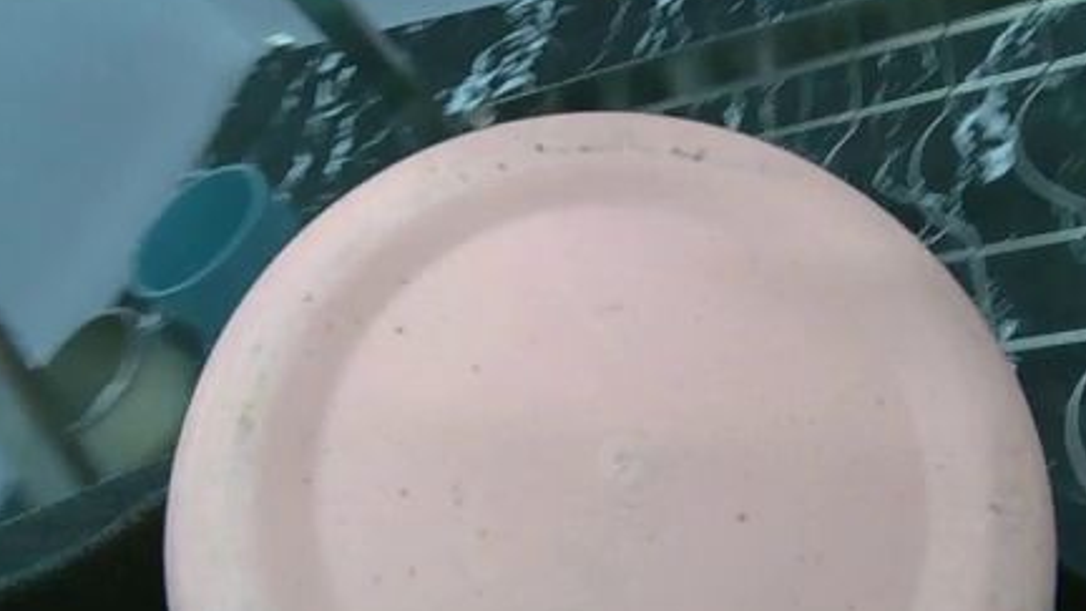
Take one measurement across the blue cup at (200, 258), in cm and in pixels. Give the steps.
Actual size ≈ 7.7 cm
Opposite edges: (160, 312), (263, 178)
Size in pixels = √((263 - 160)² + (312 - 178)²) = 169 px
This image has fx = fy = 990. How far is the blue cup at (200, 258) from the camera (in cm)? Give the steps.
Distance = focal length · actual size / size in pixels = 990 · 7.7 / 169 = 45.1 cm
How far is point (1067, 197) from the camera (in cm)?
40.3
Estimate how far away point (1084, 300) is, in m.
0.374
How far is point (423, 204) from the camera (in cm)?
8.4
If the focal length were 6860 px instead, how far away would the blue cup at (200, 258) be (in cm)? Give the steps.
Distance = focal length · actual size / size in pixels = 6860 · 7.7 / 169 = 312.6 cm
